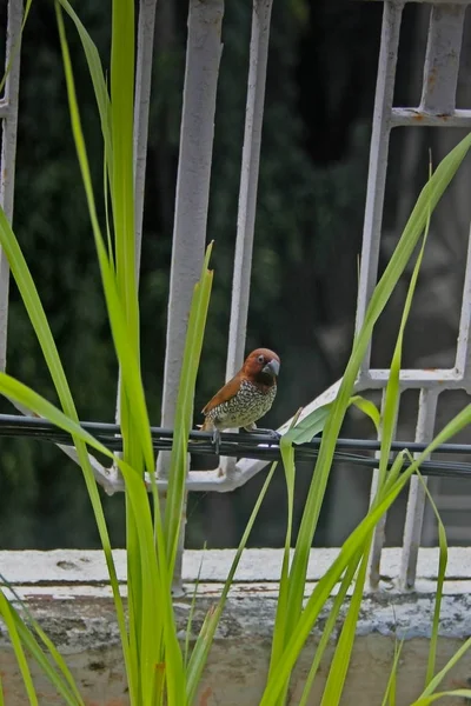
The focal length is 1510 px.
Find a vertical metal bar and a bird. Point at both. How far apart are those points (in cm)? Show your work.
Vertical metal bar: pixel (416, 493), depth ≈ 140.6 cm
Bird: pixel (244, 397), depth ≈ 132.4 cm
Difference in the image plane ≈ 18.5 cm
Depth difference = 140.6 − 132.4 = 8.2 cm
Total distance = √(difference in the image plane² + depth difference²) = √(18.5² + 8.2²) = 20.2 cm
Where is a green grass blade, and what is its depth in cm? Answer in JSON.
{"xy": [352, 371], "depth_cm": 99.7}
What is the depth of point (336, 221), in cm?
178.4
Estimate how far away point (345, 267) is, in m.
1.806
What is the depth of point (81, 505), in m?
1.845
